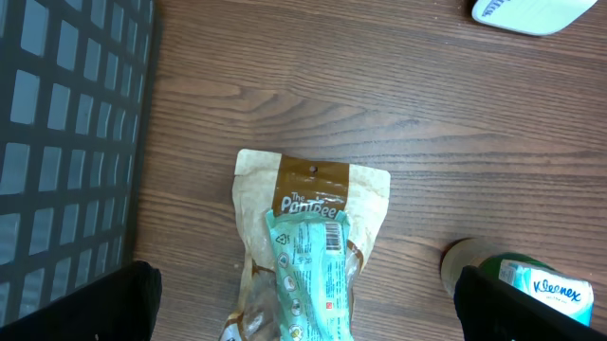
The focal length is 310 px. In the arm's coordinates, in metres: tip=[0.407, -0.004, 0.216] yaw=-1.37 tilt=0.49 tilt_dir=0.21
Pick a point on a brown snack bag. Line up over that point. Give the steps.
Brown snack bag: pixel (285, 184)
Where the gripper would land: (304, 216)
Error right in the image ≈ -0.018 m
Error up in the image ≈ 0.028 m
Image right, in the arm's axes = (cos(yaw), sin(yaw)) = (cos(-1.37), sin(-1.37)) = (0.199, -0.980)
Image up, in the arm's axes = (-sin(yaw), cos(yaw)) = (0.980, 0.199)
Move = error right × image right + error up × image up = -0.018 × (0.199, -0.980) + 0.028 × (0.980, 0.199) = (0.024, 0.023) m
New position = tip + move = (0.407, -0.004) + (0.024, 0.023) = (0.431, 0.019) m
Length of the move = √(0.024² + 0.023²) = 0.033 m
Lined up before the move (within 0.02 m)? 0.033 ≥ 0.02, so no
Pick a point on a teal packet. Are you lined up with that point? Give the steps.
Teal packet: pixel (308, 236)
Where the gripper would land: (304, 216)
Error right in the image ≈ 0.004 m
Error up in the image ≈ -0.016 m
Image right, in the arm's axes = (cos(yaw), sin(yaw)) = (cos(-1.37), sin(-1.37)) = (0.199, -0.980)
Image up, in the arm's axes = (-sin(yaw), cos(yaw)) = (0.980, 0.199)
Move = error right × image right + error up × image up = 0.004 × (0.199, -0.980) + (-0.016) × (0.980, 0.199) = (-0.015, -0.007) m
New position = tip + move = (0.407, -0.004) + (-0.015, -0.007) = (0.392, -0.011) m
Length of the move = √((-0.015)² + (-0.007)²) = 0.017 m
Lined up (within 0.02 m)? 0.017 < 0.02, so yes
